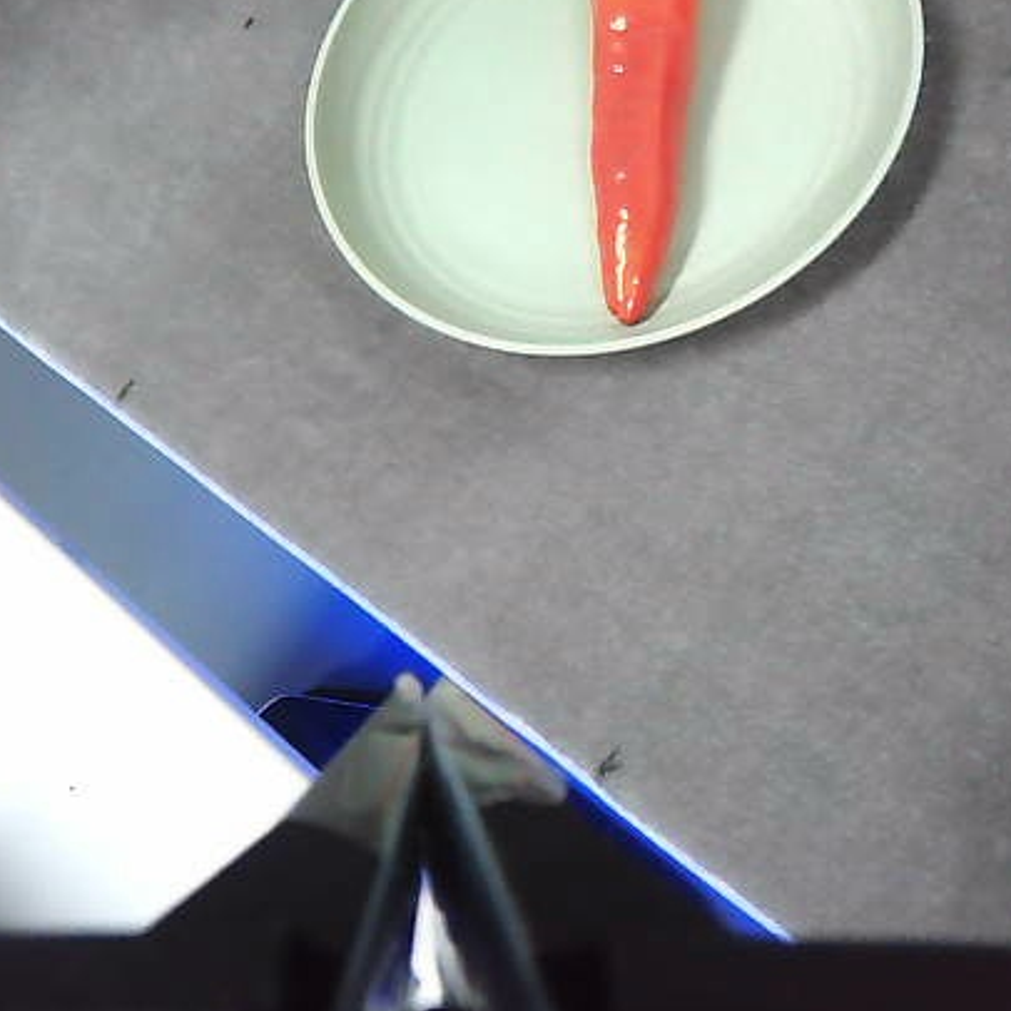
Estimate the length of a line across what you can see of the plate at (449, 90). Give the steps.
True size: about 19.3 cm
Opposite edges: (307, 130), (905, 130)
Apparent size = 905 - 307 = 598 px
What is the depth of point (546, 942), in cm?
7.7
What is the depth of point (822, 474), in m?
0.332
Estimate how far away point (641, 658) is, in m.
0.331
